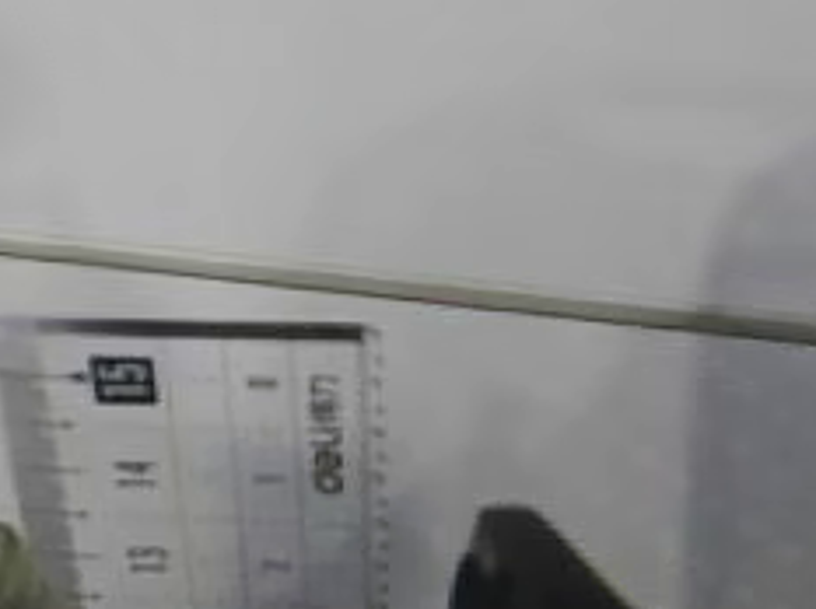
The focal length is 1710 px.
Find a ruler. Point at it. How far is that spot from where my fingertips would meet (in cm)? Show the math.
Where the fingertips would meet: at (182, 563), depth: about 12.1 cm
Ruler: at (197, 460), depth: about 13.0 cm
Ahead = object depth - fingertip depth = 13.0 - 12.1 = 0.9 cm
Right of the fingertips: about 0.1 cm
Down from the fingertips: about -0.6 cm
Total distance = sqrt(ahead^2 + right^2 + down^2) = sqrt(0.9^2 + 0.1^2 + (-0.6)^2) = 1.1 cm
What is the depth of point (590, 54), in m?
0.319
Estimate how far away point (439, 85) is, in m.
0.315
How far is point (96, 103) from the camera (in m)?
0.313
